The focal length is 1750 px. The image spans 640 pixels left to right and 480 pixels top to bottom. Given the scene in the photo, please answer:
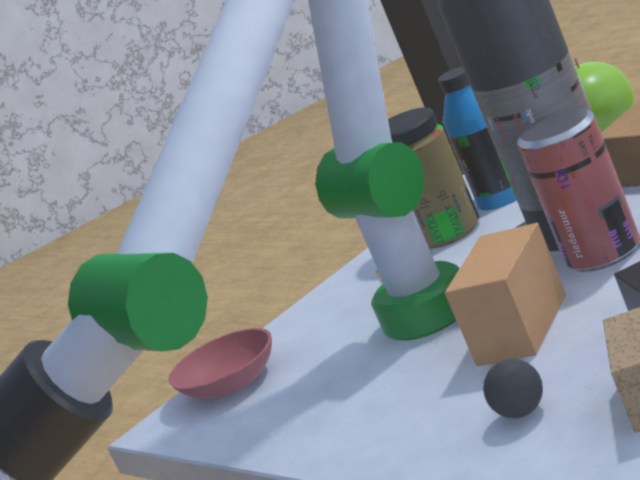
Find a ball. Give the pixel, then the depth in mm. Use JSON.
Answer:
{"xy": [513, 388], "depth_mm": 1234}

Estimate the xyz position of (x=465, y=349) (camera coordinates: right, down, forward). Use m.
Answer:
(0.117, 0.088, 1.402)

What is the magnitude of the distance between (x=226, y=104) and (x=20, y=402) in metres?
0.251

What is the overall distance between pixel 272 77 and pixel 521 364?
3.870 m

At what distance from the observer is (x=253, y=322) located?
370.2 cm

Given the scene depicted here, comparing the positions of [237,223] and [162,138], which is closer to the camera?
[237,223]

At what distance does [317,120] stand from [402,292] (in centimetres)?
349.9

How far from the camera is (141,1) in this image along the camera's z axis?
4.888 meters

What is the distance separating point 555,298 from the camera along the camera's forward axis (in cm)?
139.5

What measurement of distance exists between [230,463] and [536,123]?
1.228ft

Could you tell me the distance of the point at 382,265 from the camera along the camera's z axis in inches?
57.28

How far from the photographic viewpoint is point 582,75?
1.678m

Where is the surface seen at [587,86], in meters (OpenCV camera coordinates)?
(0.255, -0.146, 1.669)

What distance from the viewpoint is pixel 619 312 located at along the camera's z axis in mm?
1349

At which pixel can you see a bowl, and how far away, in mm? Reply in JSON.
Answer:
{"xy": [223, 364], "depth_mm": 1563}

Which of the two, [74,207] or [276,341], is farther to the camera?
[74,207]

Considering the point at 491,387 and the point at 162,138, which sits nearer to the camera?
the point at 491,387

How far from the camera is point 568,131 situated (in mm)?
1395

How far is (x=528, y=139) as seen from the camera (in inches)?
55.68
